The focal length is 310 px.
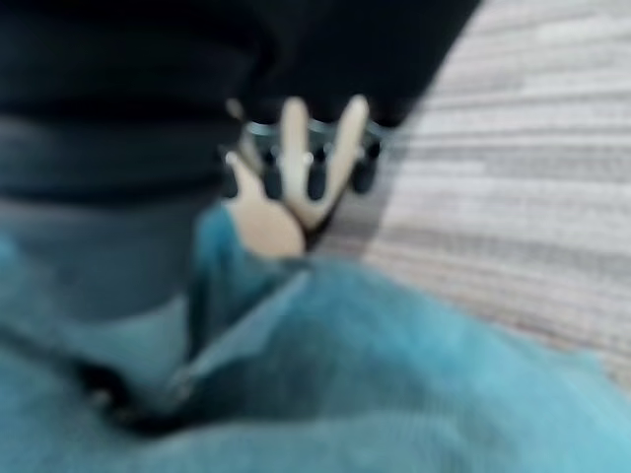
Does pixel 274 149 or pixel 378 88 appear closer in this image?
pixel 378 88

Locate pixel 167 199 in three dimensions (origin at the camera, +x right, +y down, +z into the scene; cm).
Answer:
(-3.1, -1.2, 7.4)

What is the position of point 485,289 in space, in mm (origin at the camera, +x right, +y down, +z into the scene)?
(202, 41, 341)

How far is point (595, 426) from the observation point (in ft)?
0.41

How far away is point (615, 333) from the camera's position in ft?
0.89

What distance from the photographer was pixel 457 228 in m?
0.38

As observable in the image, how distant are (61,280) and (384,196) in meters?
0.43

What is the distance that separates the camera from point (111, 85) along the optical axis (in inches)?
1.87

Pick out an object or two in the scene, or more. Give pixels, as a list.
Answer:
- cushion (414, 365)

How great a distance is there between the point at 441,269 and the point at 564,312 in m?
0.12

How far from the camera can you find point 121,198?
2.73 inches

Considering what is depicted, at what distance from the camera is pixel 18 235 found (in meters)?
0.07

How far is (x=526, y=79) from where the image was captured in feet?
1.43

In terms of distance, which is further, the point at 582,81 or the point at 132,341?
the point at 582,81

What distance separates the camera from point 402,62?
0.07 m

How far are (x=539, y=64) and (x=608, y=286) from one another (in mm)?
334

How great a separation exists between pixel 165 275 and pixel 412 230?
1.222 feet

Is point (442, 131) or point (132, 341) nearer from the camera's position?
point (132, 341)
